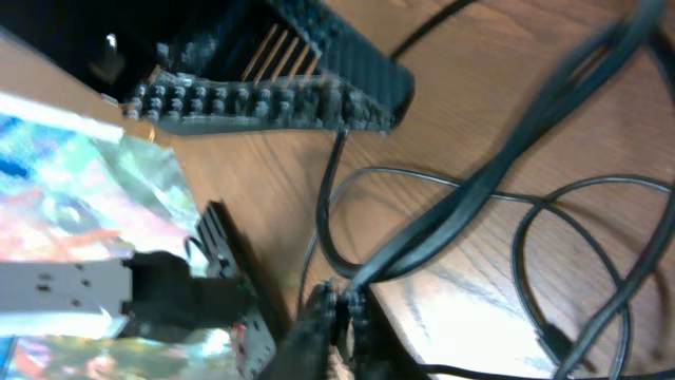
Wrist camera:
* **camera range to the point at column 455, row 58:** 32.6 centimeters
* **camera range gap the point at column 229, row 223 over the point at column 167, row 108:** 45.3 centimeters
* **the point at column 119, row 163 vs the point at column 538, row 145 depth delta:** 58.8 centimeters
* **the point at column 245, row 135 depth value:** 58.7 centimeters
* **the point at column 117, row 286 range from camera:** 32.7 centimeters
* **line length the point at column 245, row 135 to the point at column 119, row 163:** 46.1 centimeters
* **Euclidean distance the point at column 538, row 145 to the point at column 167, row 108:** 25.7 centimeters
